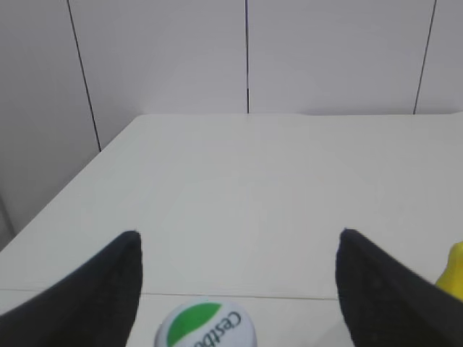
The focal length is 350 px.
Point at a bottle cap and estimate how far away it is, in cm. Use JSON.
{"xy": [205, 327], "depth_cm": 11.2}
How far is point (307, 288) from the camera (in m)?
0.368
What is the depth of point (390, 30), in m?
0.778
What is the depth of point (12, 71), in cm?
87.8
